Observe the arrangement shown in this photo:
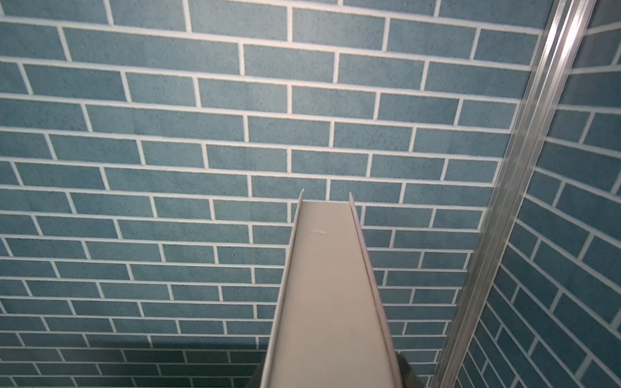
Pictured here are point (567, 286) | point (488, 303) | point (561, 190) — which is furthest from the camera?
point (488, 303)

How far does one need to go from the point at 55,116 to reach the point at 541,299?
0.73 meters

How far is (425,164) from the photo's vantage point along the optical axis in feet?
1.40

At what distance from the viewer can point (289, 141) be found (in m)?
0.41

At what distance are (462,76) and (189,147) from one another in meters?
0.41

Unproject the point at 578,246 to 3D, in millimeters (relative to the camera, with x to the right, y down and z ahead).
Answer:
(339, 61, 304)

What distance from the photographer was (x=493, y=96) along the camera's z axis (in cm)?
39.3

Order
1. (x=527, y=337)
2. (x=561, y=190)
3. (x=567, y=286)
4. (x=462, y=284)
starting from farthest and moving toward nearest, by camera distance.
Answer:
1. (x=462, y=284)
2. (x=527, y=337)
3. (x=561, y=190)
4. (x=567, y=286)

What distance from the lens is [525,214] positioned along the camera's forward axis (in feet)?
1.28

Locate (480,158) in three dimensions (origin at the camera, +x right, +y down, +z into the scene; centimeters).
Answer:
(28.0, -5.4, 42.0)

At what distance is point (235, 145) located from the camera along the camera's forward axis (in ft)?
1.35

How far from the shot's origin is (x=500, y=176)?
1.384 ft

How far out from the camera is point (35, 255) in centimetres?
48.1

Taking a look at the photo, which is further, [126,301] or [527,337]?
[126,301]

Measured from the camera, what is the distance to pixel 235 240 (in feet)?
1.53

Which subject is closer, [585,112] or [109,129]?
[585,112]

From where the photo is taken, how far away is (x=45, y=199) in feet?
1.46

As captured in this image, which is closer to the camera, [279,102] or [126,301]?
[279,102]

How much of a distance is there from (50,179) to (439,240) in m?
0.64

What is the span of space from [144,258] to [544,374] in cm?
65.7

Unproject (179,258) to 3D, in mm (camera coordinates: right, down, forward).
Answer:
(-232, 110, 480)

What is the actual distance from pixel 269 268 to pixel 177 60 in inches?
12.97

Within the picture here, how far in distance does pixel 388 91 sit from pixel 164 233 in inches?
16.63
